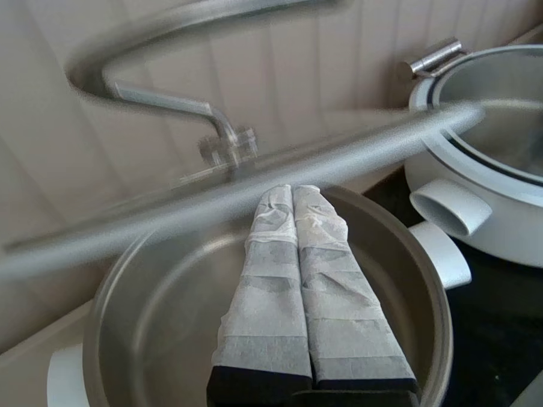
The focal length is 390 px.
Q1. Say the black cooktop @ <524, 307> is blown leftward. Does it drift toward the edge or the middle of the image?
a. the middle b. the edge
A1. a.

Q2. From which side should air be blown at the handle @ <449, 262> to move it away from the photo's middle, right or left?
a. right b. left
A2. b.

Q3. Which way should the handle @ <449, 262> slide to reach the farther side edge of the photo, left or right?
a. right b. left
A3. b.

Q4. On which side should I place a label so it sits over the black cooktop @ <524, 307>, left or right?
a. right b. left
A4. a.

